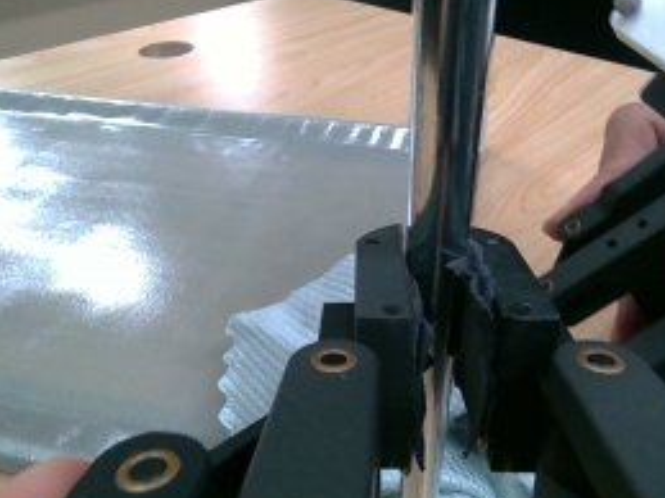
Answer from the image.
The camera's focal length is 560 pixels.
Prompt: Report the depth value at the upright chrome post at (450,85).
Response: 0.080 m from the camera.

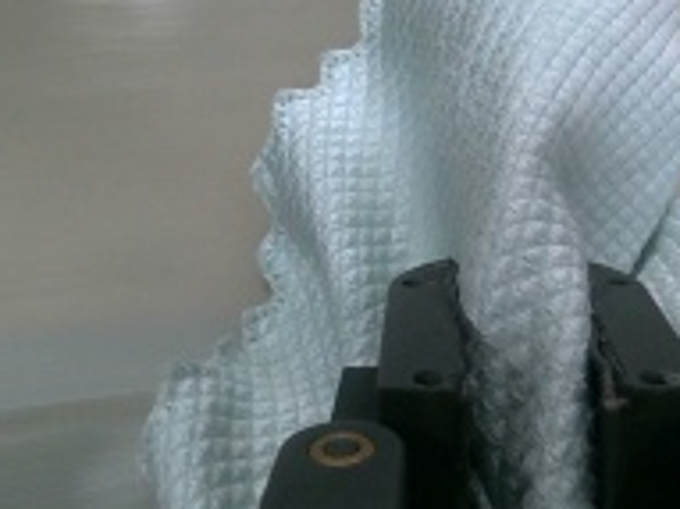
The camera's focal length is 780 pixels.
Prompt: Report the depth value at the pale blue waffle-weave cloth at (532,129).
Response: 0.095 m from the camera.

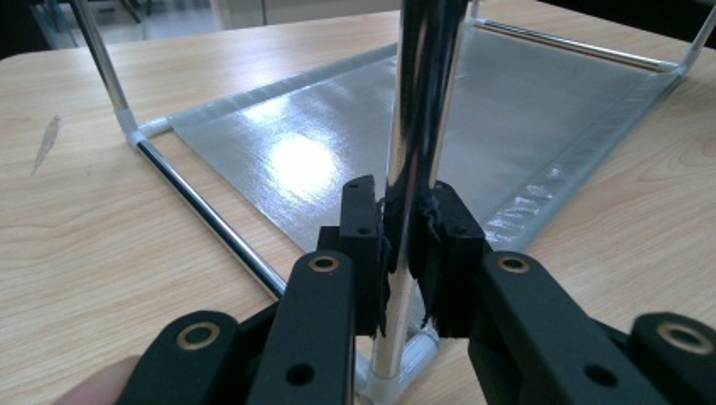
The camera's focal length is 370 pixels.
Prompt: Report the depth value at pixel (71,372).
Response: 0.148 m from the camera.

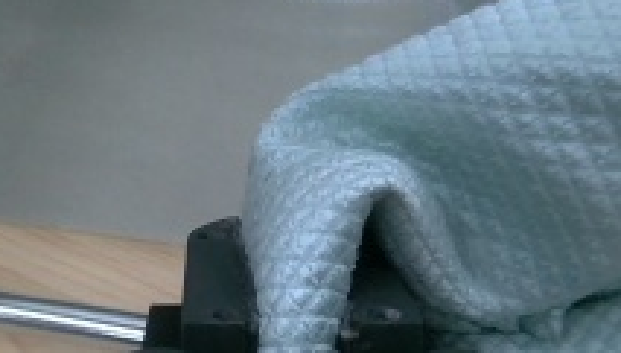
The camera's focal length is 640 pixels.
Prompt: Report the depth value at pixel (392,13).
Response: 0.248 m from the camera.

